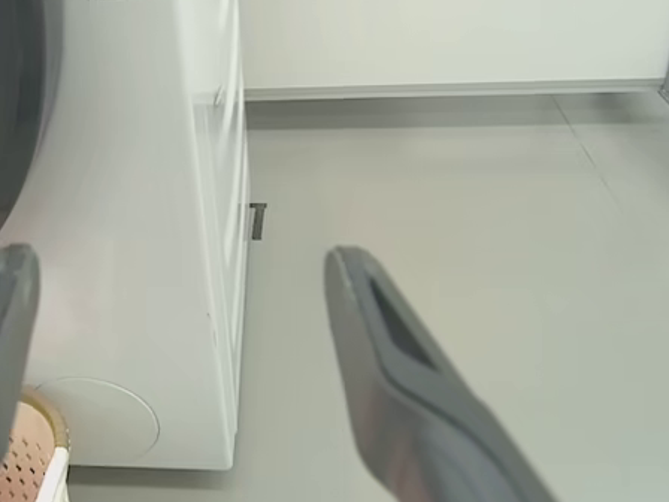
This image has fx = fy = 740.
I need to know which of pixel column 120, row 254 and pixel column 463, row 290 is farther from the camera.
pixel column 463, row 290
Is the separation between pixel column 84, row 498 and the camera under 10 inches? Write 1 for yes and 0 for no.
0
Estimate depth: pixel column 29, row 29. (Unit: inches)
13
Straight-line distance, pixel column 105, row 451 to pixel column 463, row 290? (Unit: inches)
18
which is nearer, pixel column 35, row 417 or pixel column 299, row 480
pixel column 35, row 417
